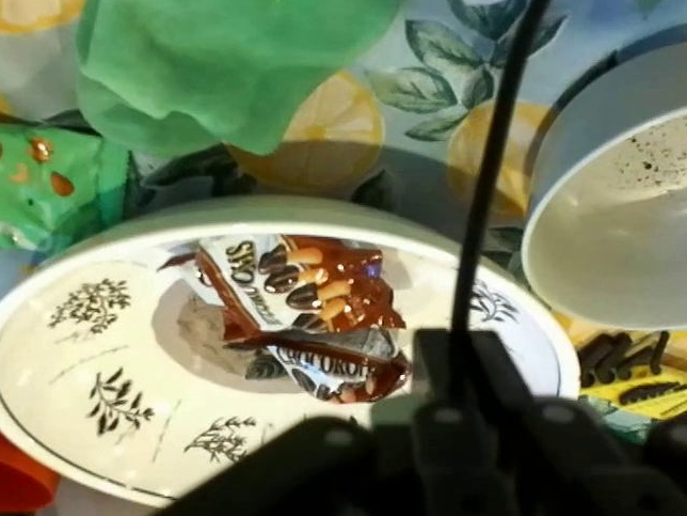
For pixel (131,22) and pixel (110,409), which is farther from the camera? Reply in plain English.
Comparing how far pixel (131,22) and pixel (110,409) are from the camera, the farther is pixel (110,409).
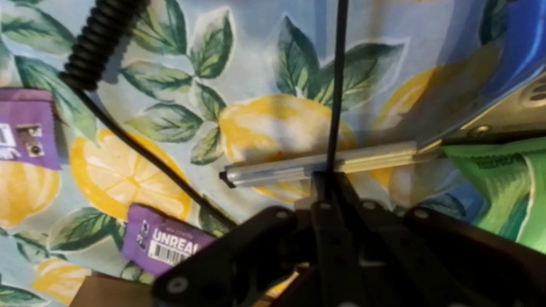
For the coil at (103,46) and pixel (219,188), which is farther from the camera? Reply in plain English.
Comparing how far the coil at (103,46) and pixel (219,188) are from the camera, the farther is pixel (219,188).
